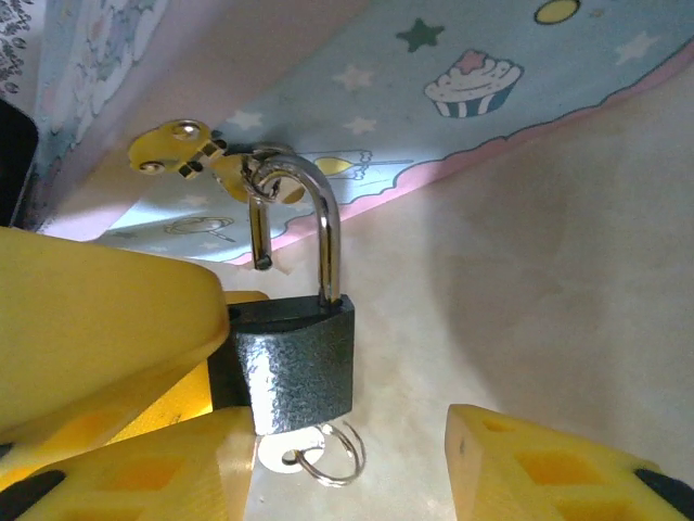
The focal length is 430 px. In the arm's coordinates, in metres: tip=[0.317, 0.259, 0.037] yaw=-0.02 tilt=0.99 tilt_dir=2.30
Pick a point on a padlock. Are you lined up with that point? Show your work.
Padlock: pixel (290, 346)
Where the gripper would land if it went straight down: (420, 414)
Offset right in the picture: about -0.002 m
Offset up in the picture: about 0.017 m
Picture right, in the arm's axes = (cos(yaw), sin(yaw)) = (cos(-0.02), sin(-0.02)) = (1.000, -0.020)
Picture up, in the arm's axes = (-sin(yaw), cos(yaw)) = (0.020, 1.000)
Move = offset right * picture right + offset up * picture up = -0.002 * (1.000, -0.020) + 0.017 * (0.020, 1.000) = (-0.002, 0.017) m
Goal = tip + move = (0.317, 0.259) + (-0.002, 0.017) = (0.315, 0.276) m
Length of the move = sqrt((-0.002)^2 + 0.017^2) = 0.017 m
Lined up (within 0.02 m)? 0.017 < 0.02, so yes
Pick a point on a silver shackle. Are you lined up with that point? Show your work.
Silver shackle: pixel (264, 174)
Where the gripper would land if it went straight down: (420, 414)
Offset right in the picture: about -0.003 m
Offset up in the picture: about 0.053 m
Picture right, in the arm's axes = (cos(yaw), sin(yaw)) = (cos(-0.02), sin(-0.02)) = (1.000, -0.020)
Picture up, in the arm's axes = (-sin(yaw), cos(yaw)) = (0.020, 1.000)
Move = offset right * picture right + offset up * picture up = -0.003 * (1.000, -0.020) + 0.053 * (0.020, 1.000) = (-0.002, 0.053) m
Goal = tip + move = (0.317, 0.259) + (-0.002, 0.053) = (0.315, 0.312) m
Length of the move = sqrt((-0.002)^2 + 0.053^2) = 0.053 m
Lined up (within 0.02 m)? 0.053 >= 0.02, so no
